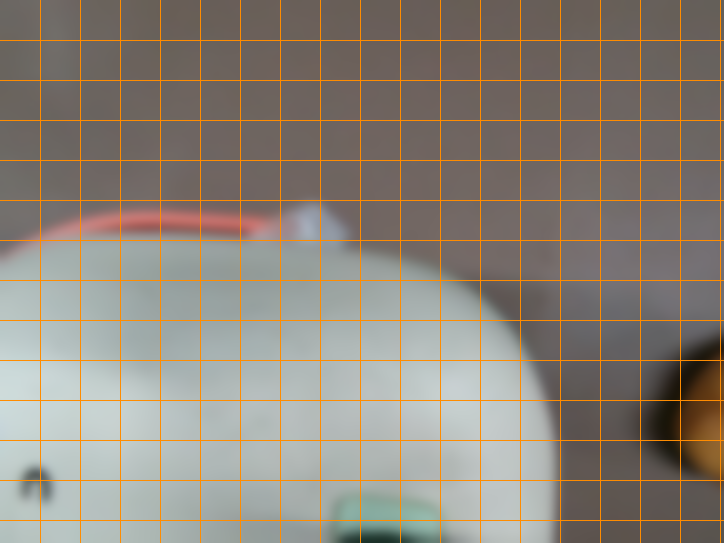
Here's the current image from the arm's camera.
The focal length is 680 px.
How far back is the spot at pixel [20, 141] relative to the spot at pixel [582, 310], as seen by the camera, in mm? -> About 60 mm
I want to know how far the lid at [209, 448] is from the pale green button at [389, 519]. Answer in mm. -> About 48 mm
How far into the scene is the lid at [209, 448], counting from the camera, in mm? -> About 172 mm
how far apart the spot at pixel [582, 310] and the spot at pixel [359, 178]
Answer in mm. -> About 133 mm
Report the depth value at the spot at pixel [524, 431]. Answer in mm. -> About 168 mm
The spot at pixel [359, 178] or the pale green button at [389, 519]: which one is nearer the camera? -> The pale green button at [389, 519]
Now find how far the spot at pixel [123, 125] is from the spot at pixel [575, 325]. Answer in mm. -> About 261 mm
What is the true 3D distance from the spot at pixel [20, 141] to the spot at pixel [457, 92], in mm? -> About 239 mm
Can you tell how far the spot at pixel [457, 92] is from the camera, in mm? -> About 351 mm
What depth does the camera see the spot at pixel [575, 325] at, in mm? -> About 334 mm
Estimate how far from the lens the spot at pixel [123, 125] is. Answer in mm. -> About 383 mm
